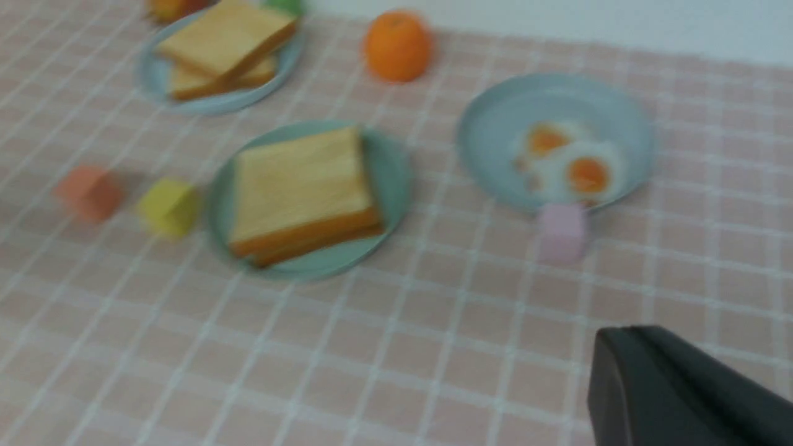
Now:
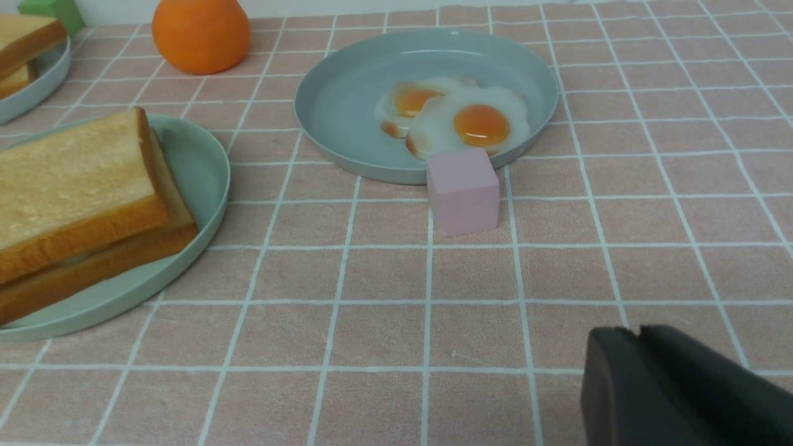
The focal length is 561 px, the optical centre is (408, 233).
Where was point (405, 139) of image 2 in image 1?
[530, 175]
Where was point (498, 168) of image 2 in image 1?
[591, 214]
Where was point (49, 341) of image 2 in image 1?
[294, 280]
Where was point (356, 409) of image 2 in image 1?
[466, 364]
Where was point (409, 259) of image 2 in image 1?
[513, 273]
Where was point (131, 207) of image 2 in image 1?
[351, 213]
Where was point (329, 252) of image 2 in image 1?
[462, 256]
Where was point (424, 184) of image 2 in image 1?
[535, 216]
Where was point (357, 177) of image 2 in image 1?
[490, 198]
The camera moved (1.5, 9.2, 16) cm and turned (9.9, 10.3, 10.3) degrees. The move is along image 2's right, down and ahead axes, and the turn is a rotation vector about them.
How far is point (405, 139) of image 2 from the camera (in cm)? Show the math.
In image 1: (530, 175)
Lens distortion: small
With the camera's turn undone = (530, 175) rotated by (-9.9, -10.3, -10.3) degrees = (424, 261)
Disparity in y = 261 - 139 = 122 px
Pixels from centre = 261 - 233 = 28 px
Depth = (focal length * move down - pixels from centre * move ahead) / disparity = (561 * 9.2 - 28 * 16) / 122 = (5161.2 - 448) / 122 = 4713.2 / 122 = 38.6 cm
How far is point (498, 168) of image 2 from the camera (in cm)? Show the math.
In image 1: (591, 214)
Lens distortion: small
With the camera's turn undone = (591, 214) rotated by (-9.9, -10.3, -10.3) degrees = (488, 287)
Disparity in y = 287 - 168 = 119 px
Pixels from centre = 287 - 233 = 54 px
Depth = (focal length * move down - pixels from centre * move ahead) / disparity = (561 * 9.2 - 54 * 16) / 119 = (5161.2 - 864) / 119 = 4297.2 / 119 = 36.1 cm
